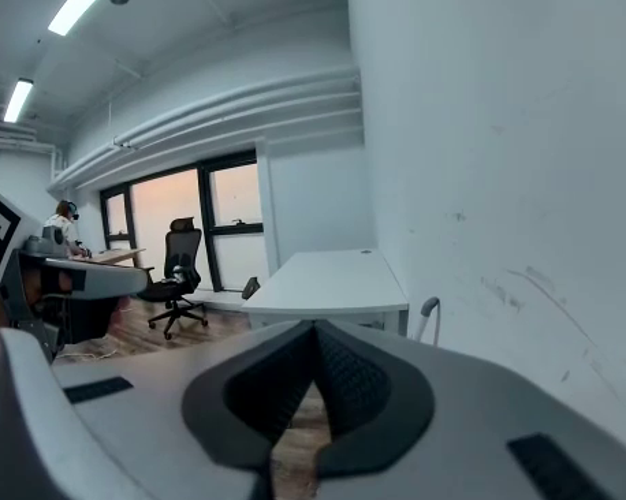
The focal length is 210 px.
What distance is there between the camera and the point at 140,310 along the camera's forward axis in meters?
2.24

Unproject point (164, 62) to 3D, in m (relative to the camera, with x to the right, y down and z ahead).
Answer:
(-1.960, -2.344, 1.643)

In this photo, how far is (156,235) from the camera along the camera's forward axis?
2.66 meters

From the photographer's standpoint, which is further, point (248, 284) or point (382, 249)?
point (248, 284)

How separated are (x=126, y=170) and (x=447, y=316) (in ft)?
12.22

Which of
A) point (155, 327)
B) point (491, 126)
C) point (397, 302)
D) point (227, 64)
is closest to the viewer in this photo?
point (491, 126)

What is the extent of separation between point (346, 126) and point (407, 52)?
1.53 meters

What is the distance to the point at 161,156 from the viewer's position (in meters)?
2.09

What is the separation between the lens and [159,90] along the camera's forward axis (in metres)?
1.75

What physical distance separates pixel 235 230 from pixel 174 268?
0.83m

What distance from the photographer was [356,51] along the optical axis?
43.95 inches

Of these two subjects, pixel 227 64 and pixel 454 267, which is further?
pixel 227 64

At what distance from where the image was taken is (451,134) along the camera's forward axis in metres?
0.26

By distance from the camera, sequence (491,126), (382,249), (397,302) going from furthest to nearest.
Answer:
(382,249) → (397,302) → (491,126)

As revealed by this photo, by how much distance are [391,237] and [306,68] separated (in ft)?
5.85

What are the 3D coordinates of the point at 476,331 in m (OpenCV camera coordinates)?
(0.237, 0.128, 0.255)

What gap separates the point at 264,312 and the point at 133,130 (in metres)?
2.25

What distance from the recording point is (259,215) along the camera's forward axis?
2310mm

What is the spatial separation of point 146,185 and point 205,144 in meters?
1.46

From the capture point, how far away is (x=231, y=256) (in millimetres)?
2503

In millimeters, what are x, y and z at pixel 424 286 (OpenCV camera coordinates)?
(285, 99, 500)

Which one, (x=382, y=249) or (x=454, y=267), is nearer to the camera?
(x=454, y=267)

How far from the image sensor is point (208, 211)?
2.40 metres
